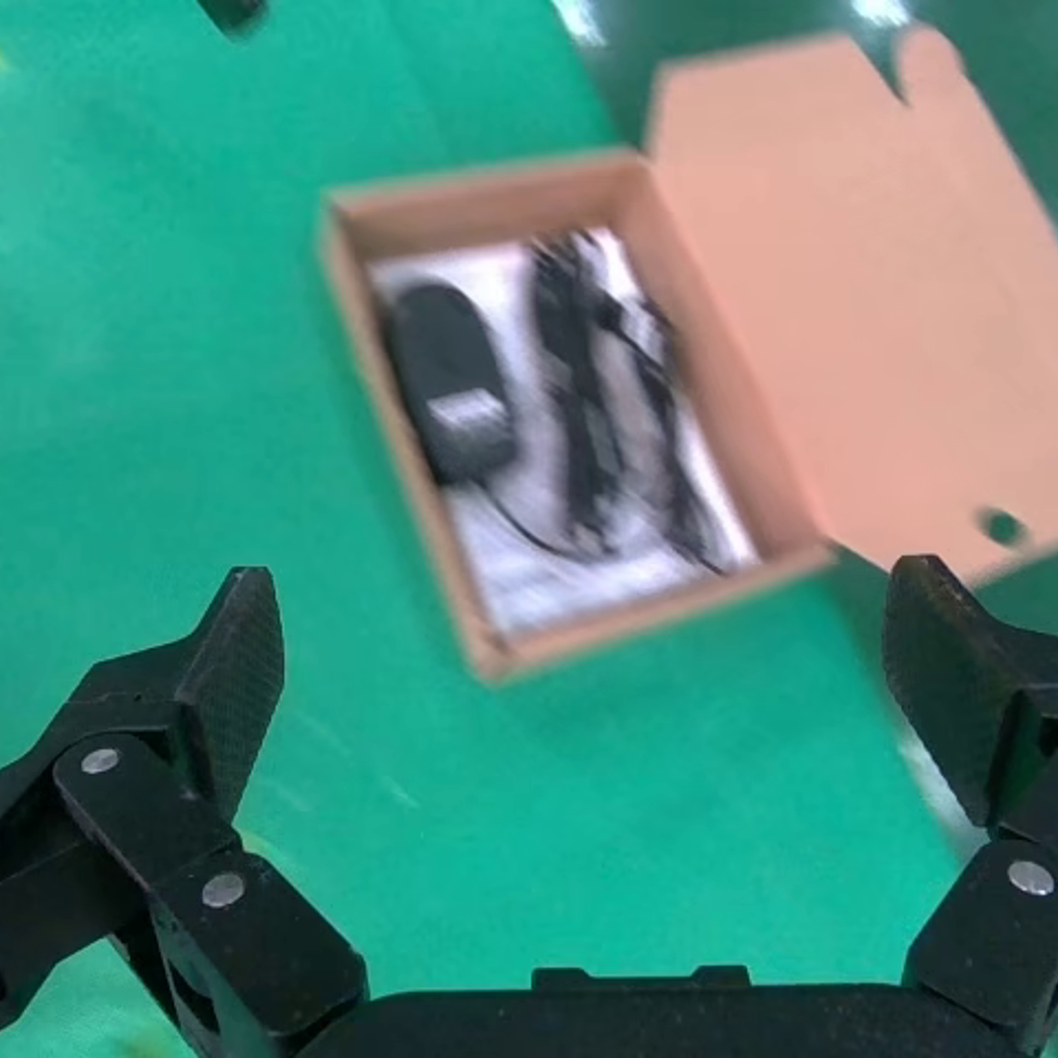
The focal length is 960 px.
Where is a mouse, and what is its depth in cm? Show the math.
Pixel: (439, 340)
Opposite edges: (418, 284), (483, 478)
Size in pixels = sqrt((483 - 418)^2 + (478 - 284)^2) = 205 px
Real size ≈ 10.5 cm
Depth = focal length * real size / size in pixels = 960 * 10.5 / 205 = 49.2 cm
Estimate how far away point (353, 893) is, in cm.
41.3
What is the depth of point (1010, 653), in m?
0.12
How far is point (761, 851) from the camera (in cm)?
47.1
